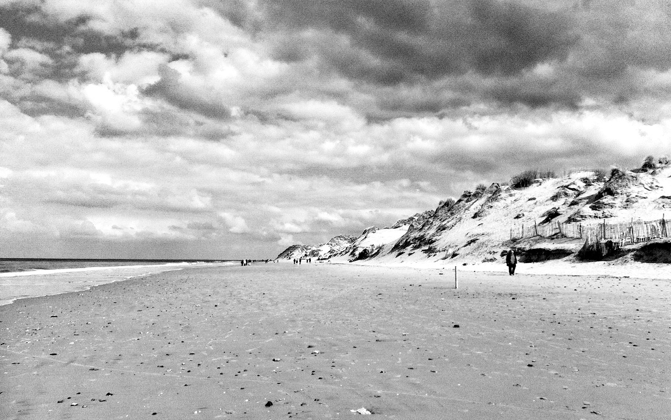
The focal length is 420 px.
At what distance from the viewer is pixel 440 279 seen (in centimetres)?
3006

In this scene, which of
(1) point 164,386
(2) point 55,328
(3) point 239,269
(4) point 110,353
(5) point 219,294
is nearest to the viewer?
(1) point 164,386

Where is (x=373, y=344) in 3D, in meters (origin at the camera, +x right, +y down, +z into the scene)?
(0.90, 3.16, 9.87)

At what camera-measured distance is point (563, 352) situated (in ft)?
28.7

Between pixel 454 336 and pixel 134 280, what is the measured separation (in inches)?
1293

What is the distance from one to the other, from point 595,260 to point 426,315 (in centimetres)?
2880

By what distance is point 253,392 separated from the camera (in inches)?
263

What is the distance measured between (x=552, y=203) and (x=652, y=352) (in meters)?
54.8

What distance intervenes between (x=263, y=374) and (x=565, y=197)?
60555mm

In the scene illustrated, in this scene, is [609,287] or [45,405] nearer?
[45,405]

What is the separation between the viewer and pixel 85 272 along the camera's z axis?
175ft

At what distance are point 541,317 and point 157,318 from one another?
12.3 m

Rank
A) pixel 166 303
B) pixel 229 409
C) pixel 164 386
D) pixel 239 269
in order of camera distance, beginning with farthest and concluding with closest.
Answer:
1. pixel 239 269
2. pixel 166 303
3. pixel 164 386
4. pixel 229 409

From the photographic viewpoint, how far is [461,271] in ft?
131

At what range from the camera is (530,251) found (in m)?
42.8

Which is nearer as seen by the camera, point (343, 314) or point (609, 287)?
point (343, 314)

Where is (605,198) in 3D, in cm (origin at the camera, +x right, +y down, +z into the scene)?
(2991, -131, 4634)

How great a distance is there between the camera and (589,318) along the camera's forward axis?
1234 centimetres

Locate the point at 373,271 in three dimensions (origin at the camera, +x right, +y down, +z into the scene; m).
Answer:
(4.30, 6.90, 47.25)

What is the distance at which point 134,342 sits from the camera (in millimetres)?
10531

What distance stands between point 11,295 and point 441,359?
25.0 metres

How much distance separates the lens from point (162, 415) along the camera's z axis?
5922 mm

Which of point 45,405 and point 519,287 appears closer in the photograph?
point 45,405
